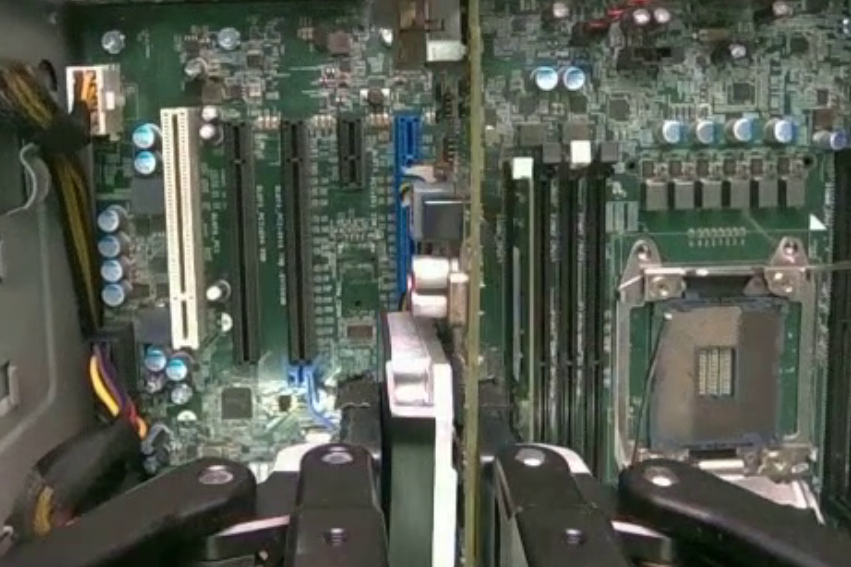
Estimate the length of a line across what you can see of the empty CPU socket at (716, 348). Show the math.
Physical size ≈ 7.5 cm
Opposite edges: (619, 346), (811, 351)
Size in the image = √((811 - 619)² + (351 - 346)²) = 192 px
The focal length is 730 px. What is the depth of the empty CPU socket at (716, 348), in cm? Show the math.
Distance from the camera = focal length × physical size / size in the image = 730 × 7.5 / 192 = 28.5 cm
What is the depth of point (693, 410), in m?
0.28
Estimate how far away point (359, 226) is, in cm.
27.0
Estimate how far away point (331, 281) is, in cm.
27.2
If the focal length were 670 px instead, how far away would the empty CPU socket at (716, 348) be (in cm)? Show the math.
Distance from the camera = focal length × physical size / size in the image = 670 × 7.5 / 192 = 26.2 cm
